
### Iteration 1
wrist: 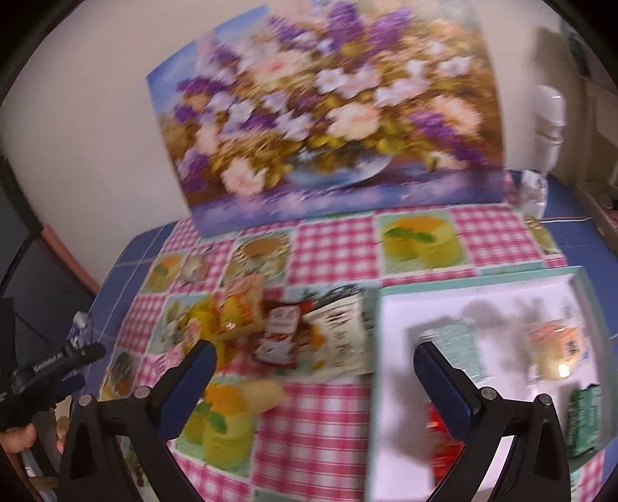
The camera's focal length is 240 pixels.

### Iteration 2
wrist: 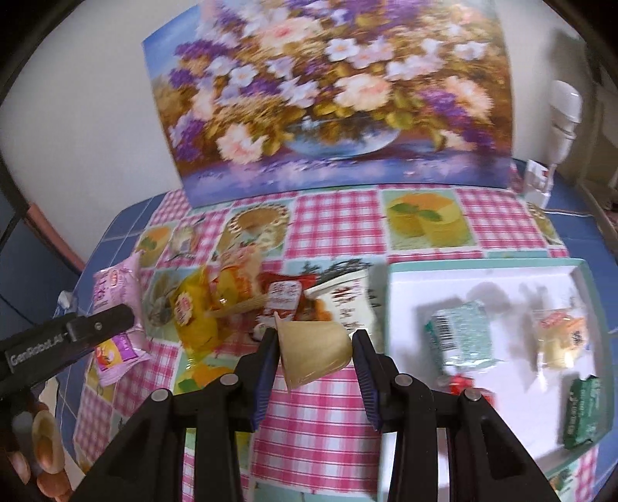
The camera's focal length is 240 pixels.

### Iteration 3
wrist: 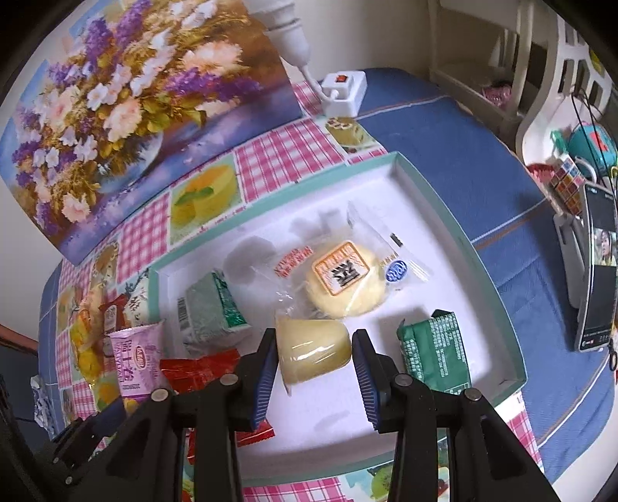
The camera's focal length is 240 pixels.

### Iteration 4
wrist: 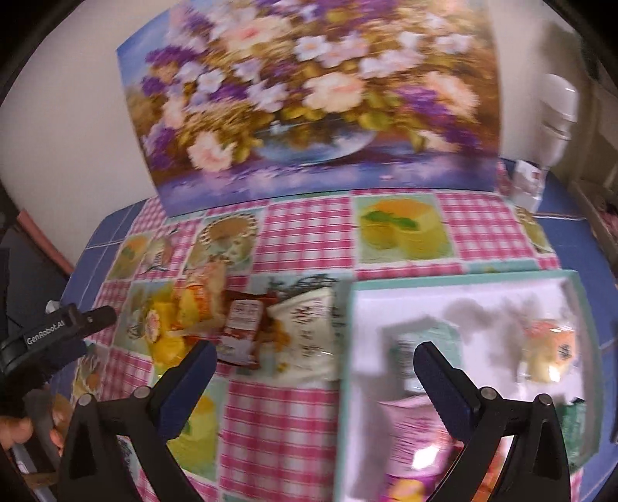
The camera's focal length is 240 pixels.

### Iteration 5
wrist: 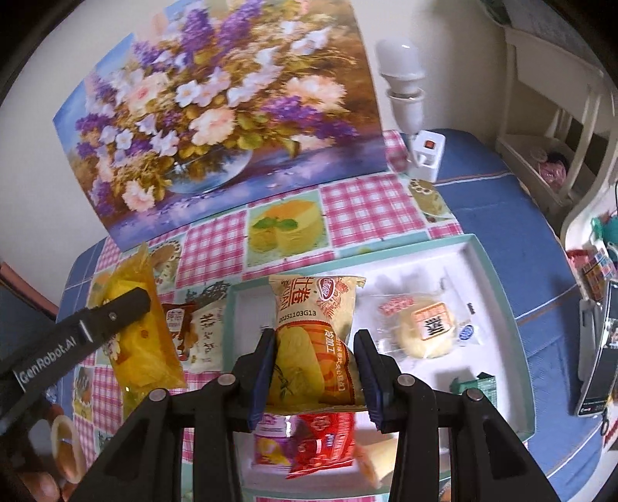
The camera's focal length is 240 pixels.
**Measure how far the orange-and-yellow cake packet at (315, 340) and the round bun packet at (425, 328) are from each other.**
They're about 11.8 cm apart.

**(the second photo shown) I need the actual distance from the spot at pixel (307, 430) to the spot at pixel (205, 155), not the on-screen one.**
The distance is about 42.5 cm.

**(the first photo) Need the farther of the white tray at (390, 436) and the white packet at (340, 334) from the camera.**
The white packet is more distant.

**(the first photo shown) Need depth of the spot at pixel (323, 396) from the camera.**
The depth is 21.1 cm.

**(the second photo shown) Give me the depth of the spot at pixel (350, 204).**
It's roughly 32.5 cm from the lens.

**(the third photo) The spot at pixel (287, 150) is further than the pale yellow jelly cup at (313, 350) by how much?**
The spot at pixel (287, 150) is 16.6 cm farther back.

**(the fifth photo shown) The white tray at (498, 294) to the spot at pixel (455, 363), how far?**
I'd say 8.6 cm.

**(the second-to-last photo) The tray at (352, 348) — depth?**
19.2 cm.

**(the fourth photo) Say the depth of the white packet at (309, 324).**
It's 21.0 cm away.

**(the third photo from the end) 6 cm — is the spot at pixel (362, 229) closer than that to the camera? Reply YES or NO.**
NO

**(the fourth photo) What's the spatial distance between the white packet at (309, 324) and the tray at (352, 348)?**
It's about 4.4 cm.

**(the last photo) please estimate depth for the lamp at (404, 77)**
About 13.9 cm.

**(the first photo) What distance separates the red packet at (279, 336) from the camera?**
It's roughly 24.2 cm from the lens.

